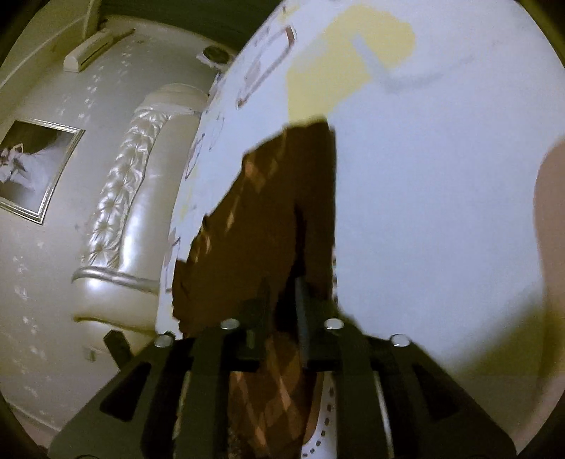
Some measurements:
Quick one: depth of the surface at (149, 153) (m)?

1.194 metres

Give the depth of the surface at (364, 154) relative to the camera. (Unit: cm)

13.3 centimetres

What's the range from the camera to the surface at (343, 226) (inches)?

5.4 inches

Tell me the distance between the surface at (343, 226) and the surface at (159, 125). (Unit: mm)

1658 millimetres

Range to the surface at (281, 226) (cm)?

18.6 centimetres

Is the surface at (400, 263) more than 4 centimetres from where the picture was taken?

yes

